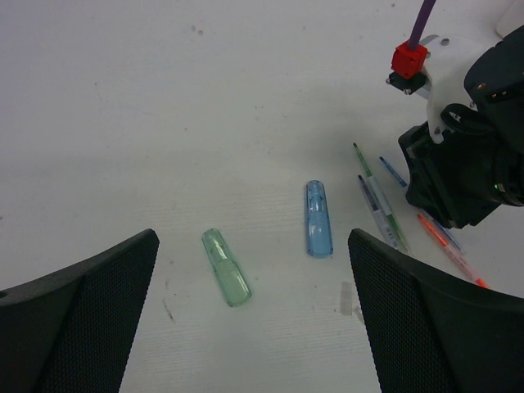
1. From this vantage point, how far off is the green pen near (x=381, y=196)? Round it. Tell me briefly.
It's about 36 centimetres away.
2. How long is the blue cap in actual size? Round it. Tell me briefly.
I'd say 8 centimetres.
3. Before the grasp: does the blue cap fit within a 1 centimetre grip aperture? True or false?
false
4. What is the distance between the camera and the orange pen near (x=452, y=253)? Round it. Tell me briefly.
36 centimetres from the camera.
